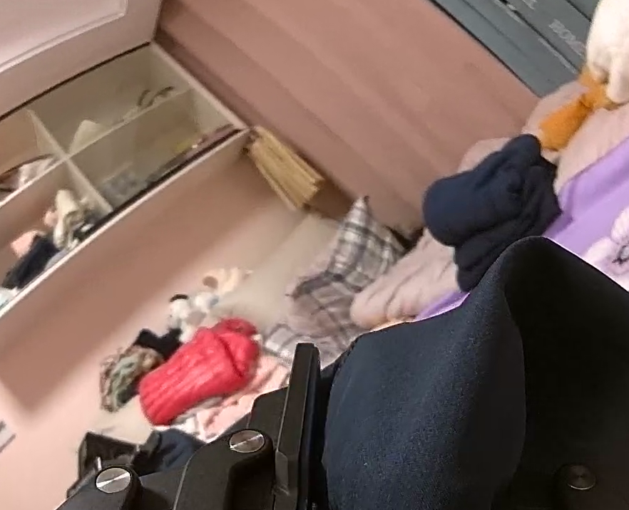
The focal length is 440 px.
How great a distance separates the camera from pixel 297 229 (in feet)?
6.810

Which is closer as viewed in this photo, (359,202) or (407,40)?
(407,40)

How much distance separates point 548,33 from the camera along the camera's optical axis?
1.113 metres

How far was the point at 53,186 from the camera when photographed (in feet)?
5.292

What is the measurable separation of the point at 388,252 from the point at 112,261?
3.758ft

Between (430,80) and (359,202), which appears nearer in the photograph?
(430,80)

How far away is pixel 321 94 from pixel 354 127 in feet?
0.646

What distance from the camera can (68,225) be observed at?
1.515 meters

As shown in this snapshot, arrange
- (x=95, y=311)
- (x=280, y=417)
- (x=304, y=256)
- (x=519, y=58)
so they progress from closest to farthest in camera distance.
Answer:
(x=280, y=417), (x=519, y=58), (x=95, y=311), (x=304, y=256)

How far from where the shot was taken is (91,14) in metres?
1.595

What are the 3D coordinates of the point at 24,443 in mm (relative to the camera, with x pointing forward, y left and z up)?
(1287, 1101, -710)

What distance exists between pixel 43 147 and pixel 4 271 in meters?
0.567

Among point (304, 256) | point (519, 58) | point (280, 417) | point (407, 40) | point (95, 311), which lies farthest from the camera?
point (304, 256)

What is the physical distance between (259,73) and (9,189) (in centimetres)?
122.7

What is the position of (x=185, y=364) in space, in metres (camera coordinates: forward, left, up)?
(1.216, 0.375, -0.317)

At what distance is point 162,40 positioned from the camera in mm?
2108

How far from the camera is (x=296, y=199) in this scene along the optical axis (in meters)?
2.052

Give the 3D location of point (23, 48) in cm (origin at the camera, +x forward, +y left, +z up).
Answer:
(142.4, 125.2, 86.3)

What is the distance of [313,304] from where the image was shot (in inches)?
54.17

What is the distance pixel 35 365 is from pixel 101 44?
4.906ft

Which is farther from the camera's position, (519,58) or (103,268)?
(103,268)

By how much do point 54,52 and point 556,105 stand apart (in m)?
1.995

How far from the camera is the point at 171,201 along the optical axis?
6.103 ft
